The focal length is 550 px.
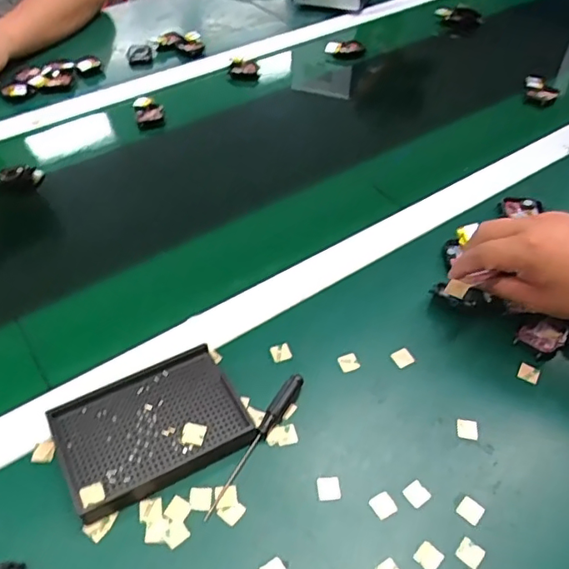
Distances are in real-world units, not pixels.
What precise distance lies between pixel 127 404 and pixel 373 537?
208mm

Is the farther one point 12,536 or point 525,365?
point 525,365

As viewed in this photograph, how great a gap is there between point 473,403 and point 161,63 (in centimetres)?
71.3

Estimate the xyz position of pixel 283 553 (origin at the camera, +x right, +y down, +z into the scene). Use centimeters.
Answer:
(-0.1, 18.4, 36.6)

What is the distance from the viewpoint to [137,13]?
3.344 feet

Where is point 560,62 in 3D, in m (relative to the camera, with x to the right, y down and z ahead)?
(0.753, -0.603, 1.538)

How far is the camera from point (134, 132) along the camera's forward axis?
2.387 ft

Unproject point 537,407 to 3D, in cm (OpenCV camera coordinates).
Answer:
(20.6, 10.1, 44.7)

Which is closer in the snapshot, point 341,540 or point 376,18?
point 341,540

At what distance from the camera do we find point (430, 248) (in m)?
0.57

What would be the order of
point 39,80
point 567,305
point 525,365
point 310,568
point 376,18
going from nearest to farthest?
1. point 310,568
2. point 567,305
3. point 525,365
4. point 39,80
5. point 376,18

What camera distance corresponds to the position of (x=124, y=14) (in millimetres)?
1038

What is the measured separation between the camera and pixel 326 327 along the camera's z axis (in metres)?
0.49

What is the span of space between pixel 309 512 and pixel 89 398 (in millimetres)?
191

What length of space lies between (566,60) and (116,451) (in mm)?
1635

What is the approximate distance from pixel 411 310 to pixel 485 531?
0.20m

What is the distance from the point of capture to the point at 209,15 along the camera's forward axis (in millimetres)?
1015

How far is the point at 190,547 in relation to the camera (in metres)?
0.37

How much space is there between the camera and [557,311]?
0.43 meters

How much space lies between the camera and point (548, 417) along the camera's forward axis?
17.36 inches

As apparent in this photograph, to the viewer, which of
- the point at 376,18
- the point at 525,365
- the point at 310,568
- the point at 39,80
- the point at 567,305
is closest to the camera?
the point at 310,568

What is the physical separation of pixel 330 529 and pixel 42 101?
693mm
